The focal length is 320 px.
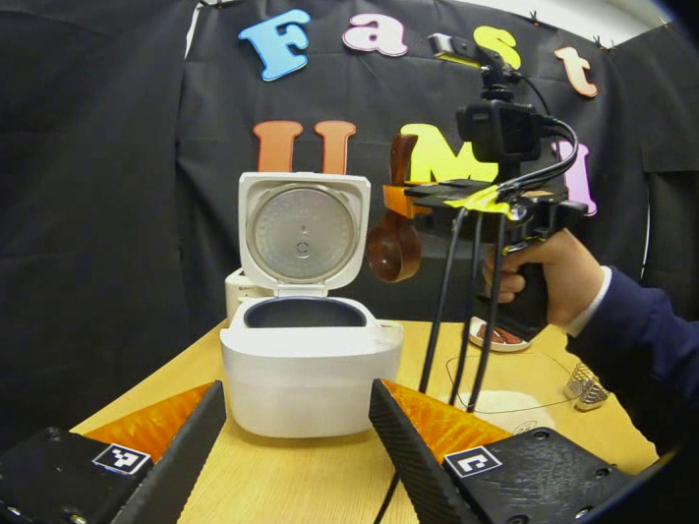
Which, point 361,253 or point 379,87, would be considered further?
point 379,87

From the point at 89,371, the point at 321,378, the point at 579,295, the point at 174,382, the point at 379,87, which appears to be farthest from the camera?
the point at 379,87

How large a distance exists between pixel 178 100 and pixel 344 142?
23.60 inches

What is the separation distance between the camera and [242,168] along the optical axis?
0.92m

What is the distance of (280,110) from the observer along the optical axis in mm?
902

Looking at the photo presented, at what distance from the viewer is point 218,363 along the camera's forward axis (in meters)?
0.55

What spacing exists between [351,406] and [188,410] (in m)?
0.28

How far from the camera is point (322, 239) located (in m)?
0.56

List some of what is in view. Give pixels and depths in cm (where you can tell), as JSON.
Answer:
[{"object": "dark sleeve", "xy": [651, 338]}, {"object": "wooden desk", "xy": [292, 491]}, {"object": "small dish", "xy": [498, 338], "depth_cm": 73.2}, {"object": "rice cooker", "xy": [312, 373], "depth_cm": 31.8}]

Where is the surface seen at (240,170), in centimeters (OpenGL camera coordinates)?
(-34.4, 33.3, -91.8)

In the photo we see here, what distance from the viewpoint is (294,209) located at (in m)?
0.53

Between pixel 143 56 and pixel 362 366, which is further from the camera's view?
pixel 143 56

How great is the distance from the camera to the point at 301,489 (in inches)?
10.53

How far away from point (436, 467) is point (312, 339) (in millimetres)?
278

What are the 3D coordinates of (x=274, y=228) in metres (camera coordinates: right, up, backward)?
(-0.130, 0.066, -0.534)

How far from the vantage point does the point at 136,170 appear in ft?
2.39

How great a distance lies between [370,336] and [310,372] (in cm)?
8.4

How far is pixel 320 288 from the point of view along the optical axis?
0.59 metres
